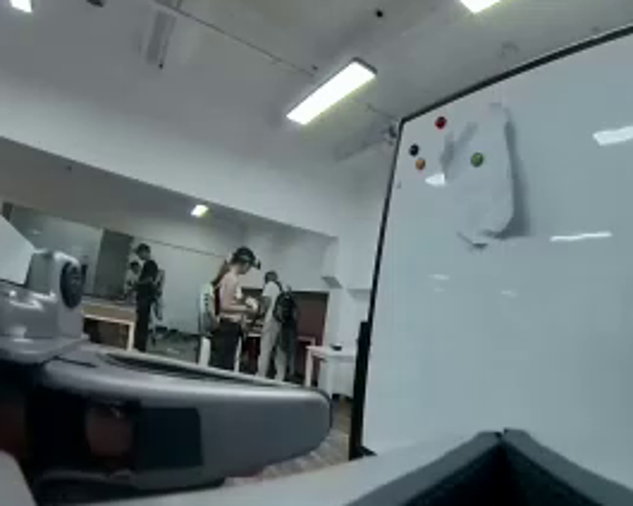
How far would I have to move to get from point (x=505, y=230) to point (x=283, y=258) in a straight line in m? 4.72 meters
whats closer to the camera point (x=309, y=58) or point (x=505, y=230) Point (x=505, y=230)
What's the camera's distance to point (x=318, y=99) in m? 2.92 meters
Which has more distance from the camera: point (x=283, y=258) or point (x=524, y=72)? Point (x=283, y=258)
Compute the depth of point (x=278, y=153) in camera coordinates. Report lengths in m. 4.16 meters
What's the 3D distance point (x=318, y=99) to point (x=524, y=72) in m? 2.49 meters
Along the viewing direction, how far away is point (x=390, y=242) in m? 0.91 meters
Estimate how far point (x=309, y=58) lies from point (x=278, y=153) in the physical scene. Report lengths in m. 1.20 meters
